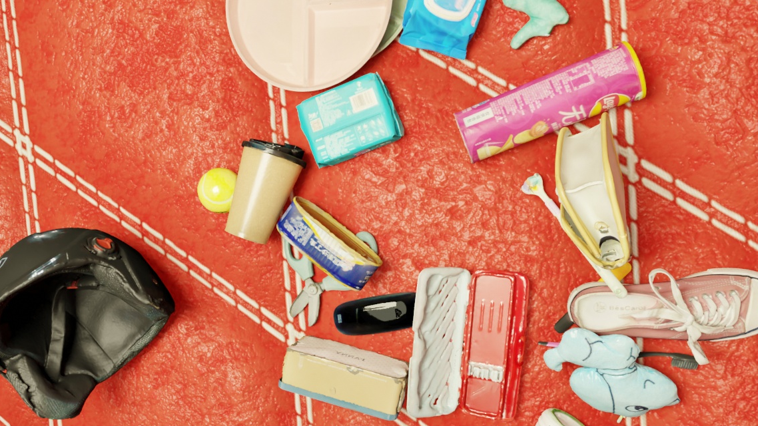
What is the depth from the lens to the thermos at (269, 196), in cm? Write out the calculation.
Opposite edges: (276, 144), (255, 242)
Real size across the line of sight ≈ 13.8 cm
Size in the image = sqrt((276 - 255)^2 + (242 - 144)^2) = 100 px
Focal length ≈ 610 px
Distance from the camera = focal length * real size / size in the image = 610 * 13.8 / 100 = 84.2 cm
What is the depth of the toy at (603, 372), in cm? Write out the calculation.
Opposite edges: (566, 330), (649, 410)
Real size across the line of sight ≈ 14.0 cm
Size in the image = sqrt((649 - 566)^2 + (410 - 330)^2) = 115 px
Distance from the camera = focal length * real size / size in the image = 610 * 14.0 / 115 = 74.3 cm
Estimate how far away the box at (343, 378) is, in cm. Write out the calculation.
Opposite edges: (284, 358), (404, 393)
Real size across the line of sight ≈ 17.2 cm
Size in the image = sqrt((404 - 284)^2 + (393 - 358)^2) = 125 px
Distance from the camera = focal length * real size / size in the image = 610 * 17.2 / 125 = 83.9 cm
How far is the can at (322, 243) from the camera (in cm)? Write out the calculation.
Opposite edges: (286, 209), (371, 276)
Real size across the line of sight ≈ 14.4 cm
Size in the image = sqrt((371 - 286)^2 + (276 - 209)^2) = 108 px
Distance from the camera = focal length * real size / size in the image = 610 * 14.4 / 108 = 81.3 cm
